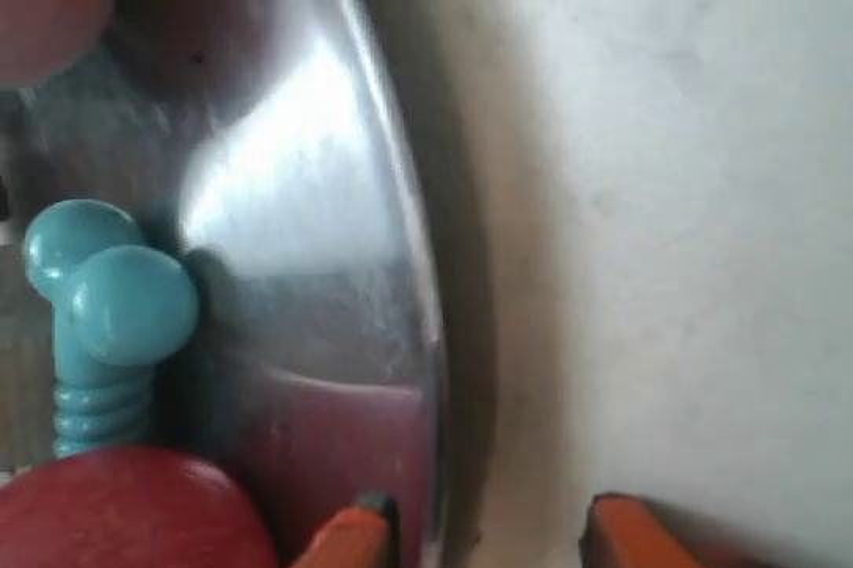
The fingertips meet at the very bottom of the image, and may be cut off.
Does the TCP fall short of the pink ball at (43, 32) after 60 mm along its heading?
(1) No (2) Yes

(2) Yes

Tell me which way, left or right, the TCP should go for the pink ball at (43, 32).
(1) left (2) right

(1) left

